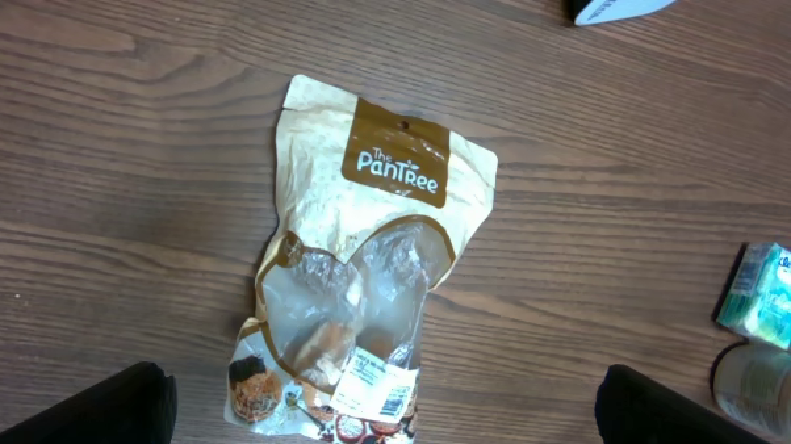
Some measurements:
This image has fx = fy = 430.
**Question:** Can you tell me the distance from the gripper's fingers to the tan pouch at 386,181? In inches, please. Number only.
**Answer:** 7.1

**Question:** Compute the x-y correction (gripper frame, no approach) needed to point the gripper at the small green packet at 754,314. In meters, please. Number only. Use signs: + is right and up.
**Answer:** 0.309, -0.134

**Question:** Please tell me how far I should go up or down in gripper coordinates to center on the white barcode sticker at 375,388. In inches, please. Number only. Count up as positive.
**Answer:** -5.1

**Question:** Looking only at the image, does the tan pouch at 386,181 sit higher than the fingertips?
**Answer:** yes

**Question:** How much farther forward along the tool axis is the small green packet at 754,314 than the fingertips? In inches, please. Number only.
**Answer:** 8.2

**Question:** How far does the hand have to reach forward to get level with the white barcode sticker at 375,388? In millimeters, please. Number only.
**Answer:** 127

